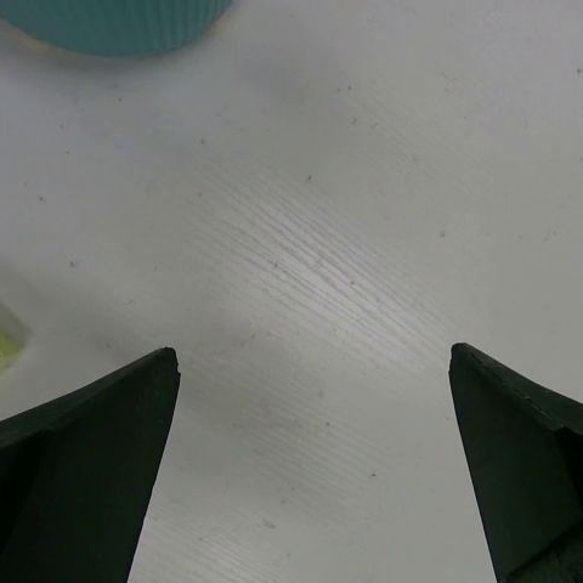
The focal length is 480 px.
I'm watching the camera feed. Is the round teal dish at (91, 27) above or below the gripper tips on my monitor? above
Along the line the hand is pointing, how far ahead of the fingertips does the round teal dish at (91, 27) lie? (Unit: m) 0.130
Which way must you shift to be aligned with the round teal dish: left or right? left
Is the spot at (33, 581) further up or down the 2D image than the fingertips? down
